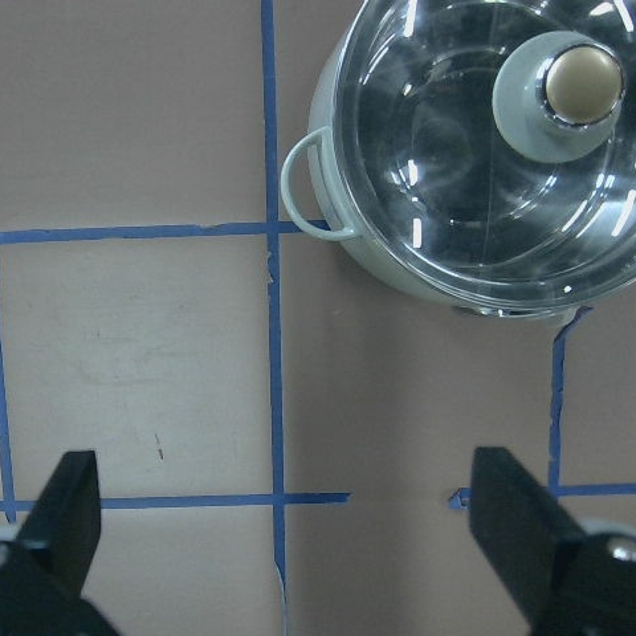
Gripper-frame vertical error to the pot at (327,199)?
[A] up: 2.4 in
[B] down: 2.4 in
A
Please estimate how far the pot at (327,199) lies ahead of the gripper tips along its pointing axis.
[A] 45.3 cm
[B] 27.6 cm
B
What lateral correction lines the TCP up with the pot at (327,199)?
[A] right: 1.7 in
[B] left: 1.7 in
A
